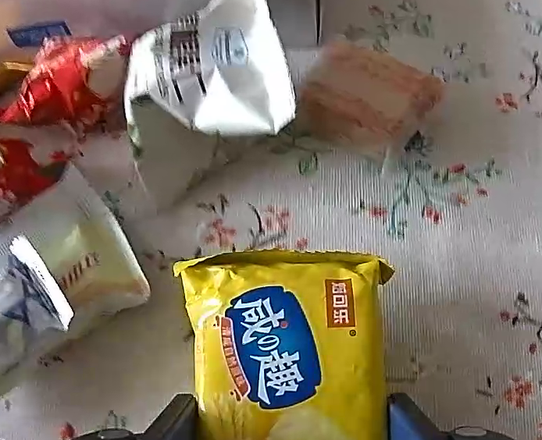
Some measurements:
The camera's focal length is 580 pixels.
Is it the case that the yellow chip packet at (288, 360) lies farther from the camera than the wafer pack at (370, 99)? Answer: no
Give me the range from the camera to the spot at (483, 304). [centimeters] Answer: It's about 18.4cm away.
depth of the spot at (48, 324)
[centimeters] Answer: The camera is 16.9cm from the spot at (48, 324).
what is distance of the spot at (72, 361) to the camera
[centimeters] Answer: About 18.8cm from the camera.
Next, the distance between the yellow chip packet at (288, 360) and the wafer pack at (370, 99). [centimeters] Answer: Roughly 11.0cm in a straight line.
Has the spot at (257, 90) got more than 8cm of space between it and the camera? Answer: yes
